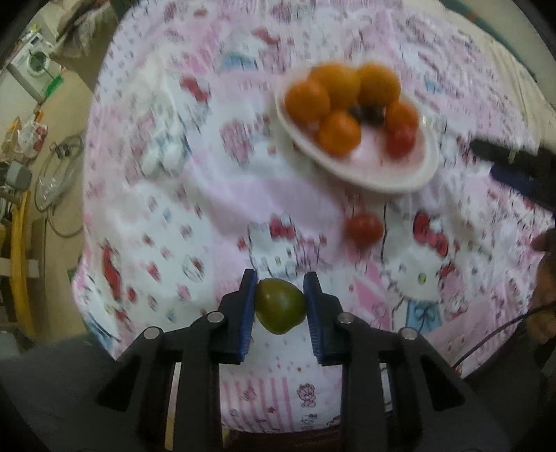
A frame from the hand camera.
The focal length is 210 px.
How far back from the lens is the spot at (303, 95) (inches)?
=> 6.5
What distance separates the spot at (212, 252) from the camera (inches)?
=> 6.5
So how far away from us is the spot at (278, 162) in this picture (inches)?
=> 7.4
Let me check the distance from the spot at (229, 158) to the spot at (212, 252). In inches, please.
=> 3.3
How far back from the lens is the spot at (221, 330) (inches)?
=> 2.9
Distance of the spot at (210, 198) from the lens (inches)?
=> 6.6
